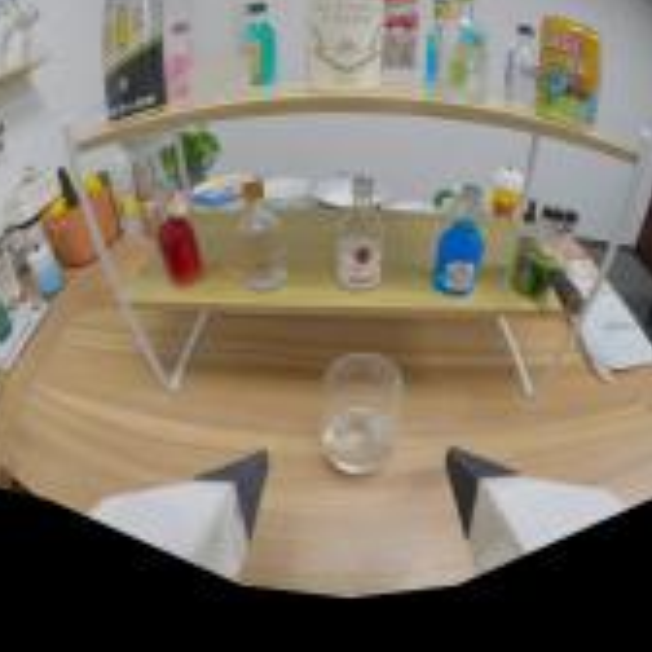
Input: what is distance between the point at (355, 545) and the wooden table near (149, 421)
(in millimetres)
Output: About 285 millimetres, straight-line.
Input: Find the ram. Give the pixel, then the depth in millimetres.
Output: I'd need a view that shows the ram, and this one doesn't.
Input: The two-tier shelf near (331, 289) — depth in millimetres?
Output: 307 millimetres, roughly.
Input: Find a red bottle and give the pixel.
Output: (180, 246)
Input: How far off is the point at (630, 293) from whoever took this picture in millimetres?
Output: 1605 millimetres or so.
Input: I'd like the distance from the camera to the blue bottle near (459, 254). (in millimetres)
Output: 262 millimetres, roughly.
